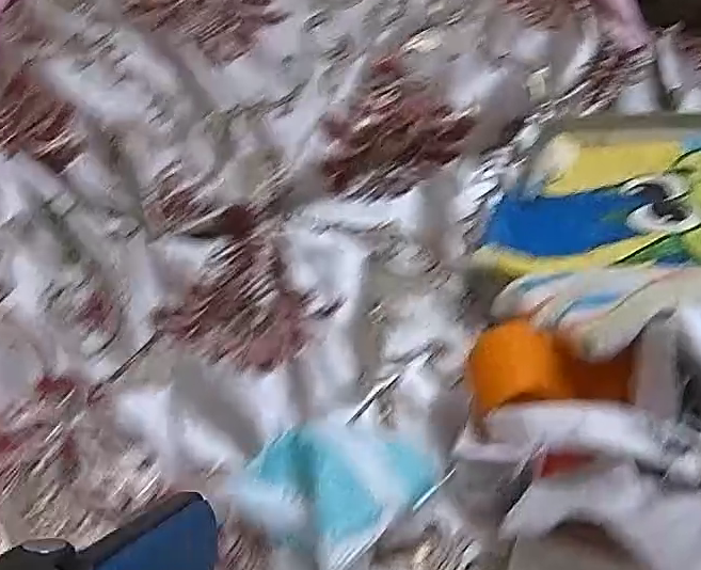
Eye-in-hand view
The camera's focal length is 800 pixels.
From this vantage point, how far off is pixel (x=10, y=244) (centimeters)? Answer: The camera is 48.8 cm from pixel (x=10, y=244).
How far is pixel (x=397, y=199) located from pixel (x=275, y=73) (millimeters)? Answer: About 194 mm, straight-line.
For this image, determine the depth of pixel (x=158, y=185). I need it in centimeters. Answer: 62.0 cm, roughly.
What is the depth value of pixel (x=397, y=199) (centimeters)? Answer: The depth is 67.4 cm.
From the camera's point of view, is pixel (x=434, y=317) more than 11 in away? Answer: yes
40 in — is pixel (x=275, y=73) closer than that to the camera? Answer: yes
